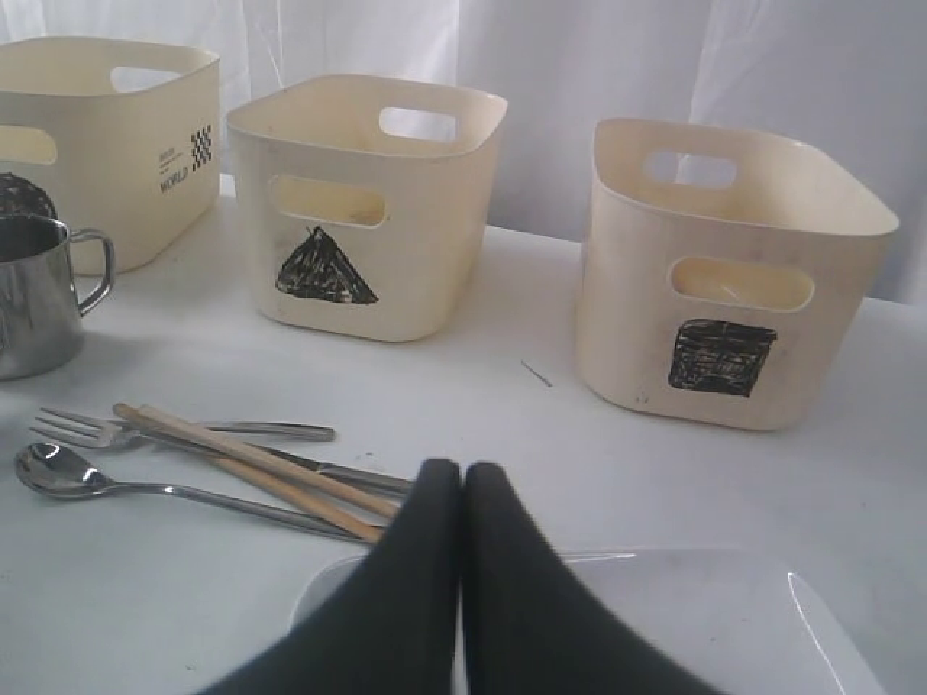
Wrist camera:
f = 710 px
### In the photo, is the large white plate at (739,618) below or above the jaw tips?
The large white plate at (739,618) appears below the jaw tips in the photo.

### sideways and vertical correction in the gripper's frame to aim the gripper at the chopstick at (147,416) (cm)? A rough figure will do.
It's 18 cm left and 13 cm down.

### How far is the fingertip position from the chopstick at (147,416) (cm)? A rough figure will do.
approx 35 cm

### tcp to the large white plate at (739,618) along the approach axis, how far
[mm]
Close to 159 mm.

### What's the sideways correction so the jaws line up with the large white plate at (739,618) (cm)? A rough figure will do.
13 cm right.

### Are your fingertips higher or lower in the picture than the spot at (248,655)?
The fingertips are higher in the picture.

